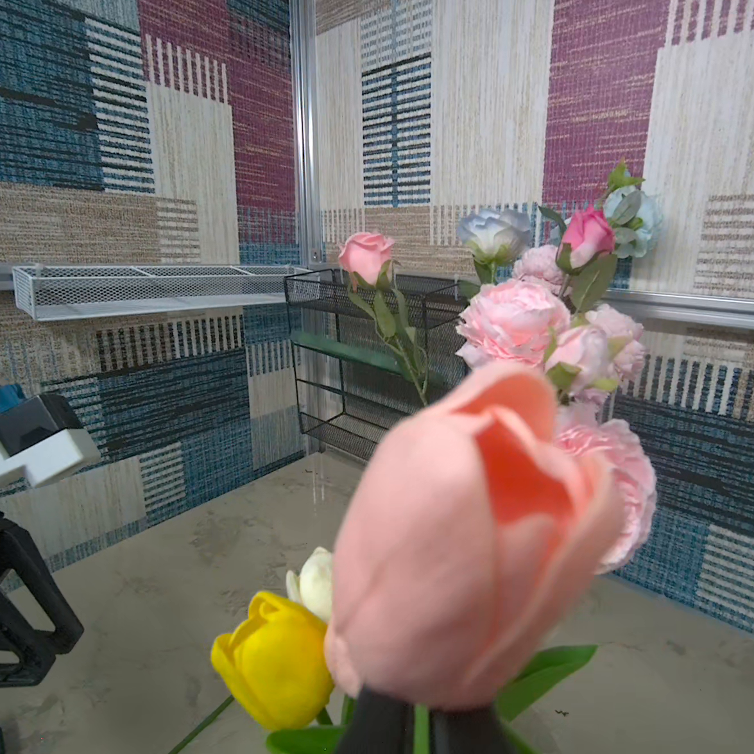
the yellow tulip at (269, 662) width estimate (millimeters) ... 39
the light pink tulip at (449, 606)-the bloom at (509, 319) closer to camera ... light pink tulip
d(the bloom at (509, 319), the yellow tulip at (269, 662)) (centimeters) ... 20.5
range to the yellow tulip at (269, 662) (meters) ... 0.144
